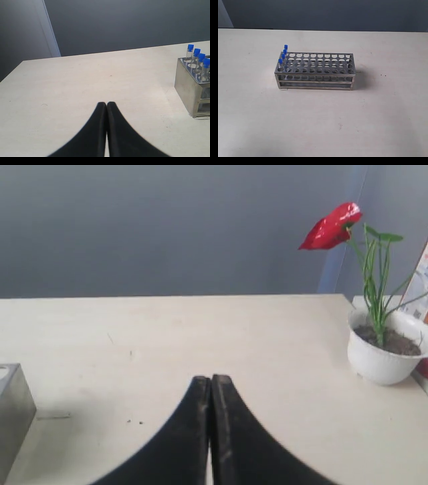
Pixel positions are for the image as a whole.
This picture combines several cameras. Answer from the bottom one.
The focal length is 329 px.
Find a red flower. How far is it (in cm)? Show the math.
Location: (332, 225)
Endpoints: (322, 219), (340, 243)
Size in the image = sqrt((340 - 322)^2 + (243 - 219)^2) = 30 px
Physical size: about 6.2 cm
Distance from the camera = focal length * physical size / size in the image = 329 * 6.2 / 30 = 68.0 cm
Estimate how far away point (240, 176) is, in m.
0.879
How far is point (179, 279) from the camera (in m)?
1.033
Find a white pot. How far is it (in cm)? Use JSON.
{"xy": [381, 355], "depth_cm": 47.6}
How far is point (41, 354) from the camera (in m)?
0.536
